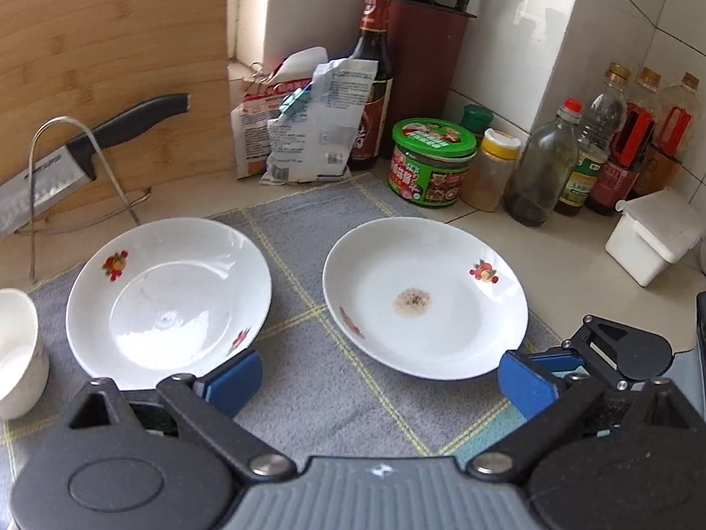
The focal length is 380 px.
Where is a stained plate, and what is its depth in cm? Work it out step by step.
Pixel: (427, 298)
Edges: (328, 254), (521, 341)
Apparent size = sqrt((521 - 328)^2 + (341 - 254)^2) = 212 px
Actual size ≈ 17.8 cm
Depth = focal length * actual size / apparent size = 380 * 17.8 / 212 = 31.9 cm
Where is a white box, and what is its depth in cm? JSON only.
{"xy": [649, 237], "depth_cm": 39.2}
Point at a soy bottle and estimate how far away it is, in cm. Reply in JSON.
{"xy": [373, 47], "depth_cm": 38.9}
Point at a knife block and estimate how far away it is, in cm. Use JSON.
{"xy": [427, 58], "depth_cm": 43.7}
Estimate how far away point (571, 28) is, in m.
0.345
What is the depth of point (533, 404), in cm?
11.3
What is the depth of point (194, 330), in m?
0.275
